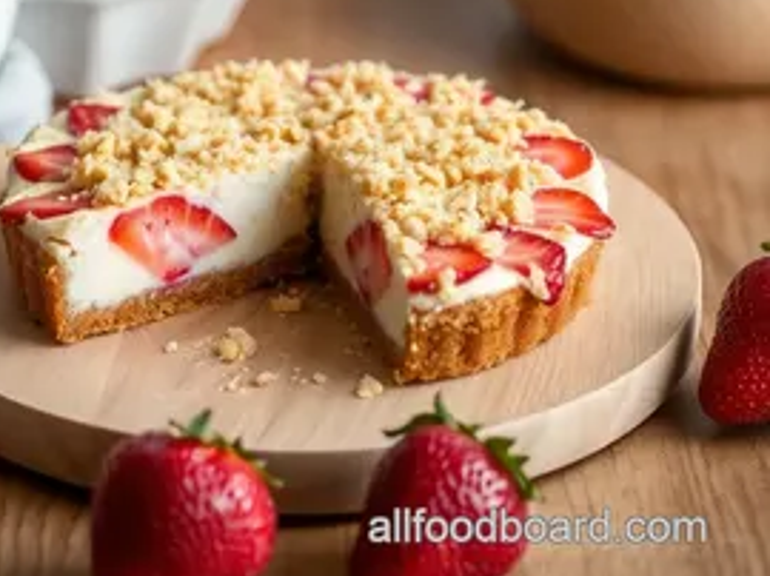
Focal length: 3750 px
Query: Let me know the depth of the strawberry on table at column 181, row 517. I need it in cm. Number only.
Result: 85.0
